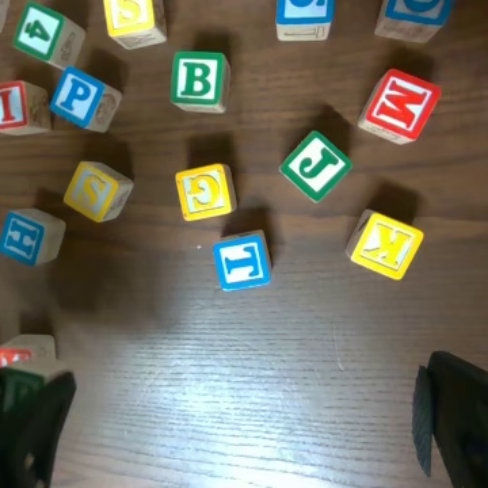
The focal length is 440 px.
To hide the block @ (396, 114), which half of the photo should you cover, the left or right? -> Right
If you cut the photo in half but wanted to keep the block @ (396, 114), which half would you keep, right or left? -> Right
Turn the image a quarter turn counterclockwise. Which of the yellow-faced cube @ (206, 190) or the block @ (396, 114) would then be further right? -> The yellow-faced cube
